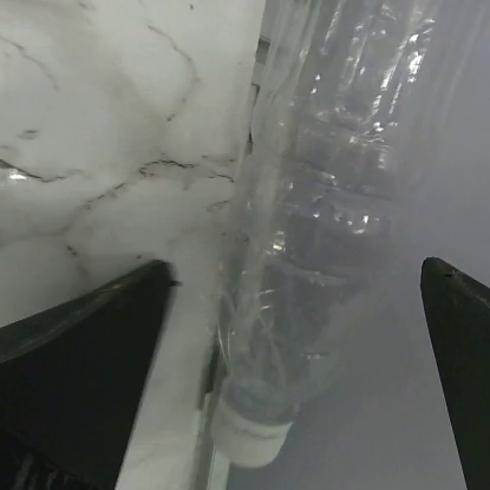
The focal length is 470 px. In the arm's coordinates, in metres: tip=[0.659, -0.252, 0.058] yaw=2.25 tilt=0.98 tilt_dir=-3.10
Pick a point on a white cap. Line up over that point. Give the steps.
White cap: pixel (249, 443)
Spot straight below the gripper: (239, 255)
Error right in the image ≈ -0.003 m
Error up in the image ≈ -0.069 m
Image right, in the arm's axes = (cos(yaw), sin(yaw)) = (cos(2.25), sin(2.25)) = (-0.628, 0.778)
Image up, in the arm's axes = (-sin(yaw), cos(yaw)) = (-0.778, -0.628)
Move = error right * image right + error up * image up = -0.003 * (-0.628, 0.778) + (-0.069) * (-0.778, -0.628) = (0.056, 0.041) m
Goal = tip + move = (0.659, -0.252) + (0.056, 0.041) = (0.715, -0.211) m
Length of the move = sqrt(0.056^2 + 0.041^2) = 0.069 m
Lined up before moving (within 0.02 m)? 0.069 >= 0.02, so no
